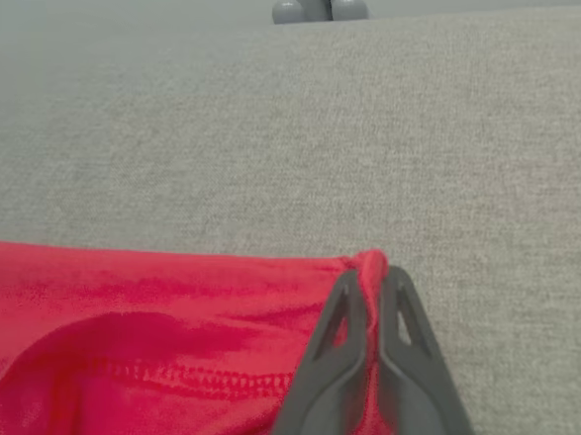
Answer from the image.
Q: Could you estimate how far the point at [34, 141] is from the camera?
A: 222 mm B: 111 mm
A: A
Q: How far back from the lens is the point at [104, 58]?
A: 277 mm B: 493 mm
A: A
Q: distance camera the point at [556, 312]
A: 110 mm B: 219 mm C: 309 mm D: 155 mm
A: A
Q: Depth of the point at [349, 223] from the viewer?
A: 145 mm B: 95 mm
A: A
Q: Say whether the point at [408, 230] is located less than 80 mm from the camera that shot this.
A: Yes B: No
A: B
